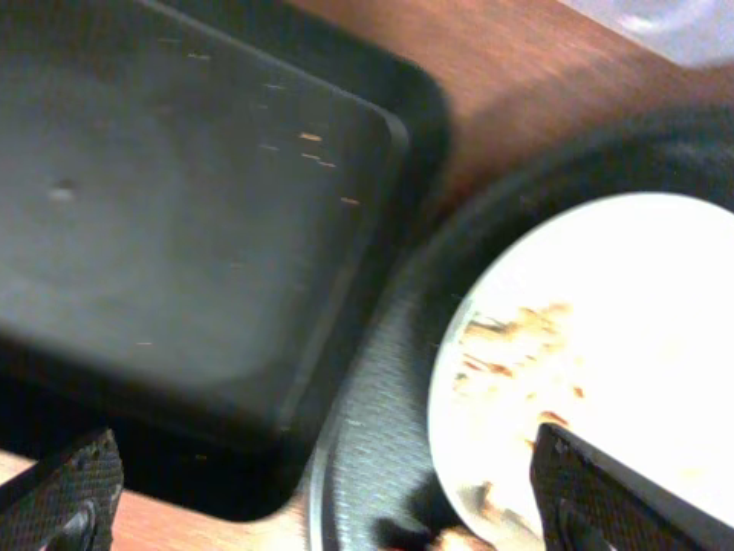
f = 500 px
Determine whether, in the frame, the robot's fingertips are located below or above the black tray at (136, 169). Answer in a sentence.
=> The robot's fingertips appear below the black tray at (136, 169) in the frame.
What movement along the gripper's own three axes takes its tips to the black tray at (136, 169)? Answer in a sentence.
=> You'd move 0.080 meters to the left, 0.021 meters up and 0.135 meters forward.
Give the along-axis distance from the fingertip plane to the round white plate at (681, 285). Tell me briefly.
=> 0.141 meters along the approach axis.
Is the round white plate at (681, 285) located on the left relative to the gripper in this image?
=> Nope.
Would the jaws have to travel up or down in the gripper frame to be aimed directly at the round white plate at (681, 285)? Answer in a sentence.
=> In the gripper frame, the vertical direction toward the round white plate at (681, 285) is down.
